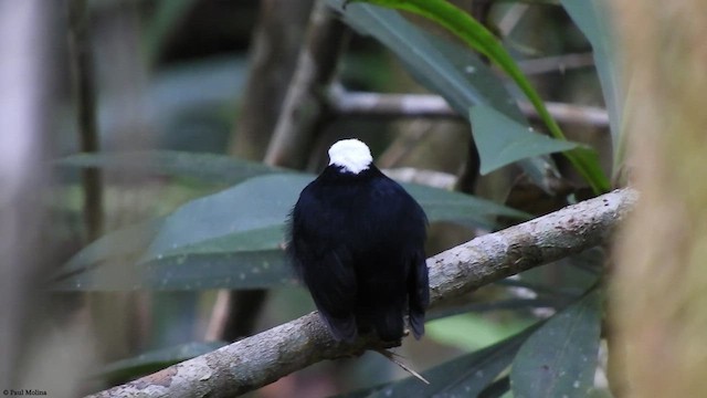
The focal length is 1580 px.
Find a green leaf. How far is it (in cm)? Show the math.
Location: (239, 237)
Edges: (63, 270), (524, 213)
Size in the image = √((524 − 63)² + (270 − 213)²) = 465 px
Physical size ≈ 17.5 cm
Distance = focal length × physical size ÷ size in the image = 1580 × 17.5 ÷ 465 = 59.5 cm
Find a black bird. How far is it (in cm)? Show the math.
Location: (360, 248)
Edges: (334, 144), (387, 341)
Size in the image = √((387 − 334)² + (341 − 144)²) = 204 px
Physical size ≈ 7.1 cm
Distance = focal length × physical size ÷ size in the image = 1580 × 7.1 ÷ 204 = 55.0 cm
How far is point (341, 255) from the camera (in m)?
0.55
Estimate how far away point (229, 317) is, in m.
0.78
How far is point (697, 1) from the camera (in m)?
0.35
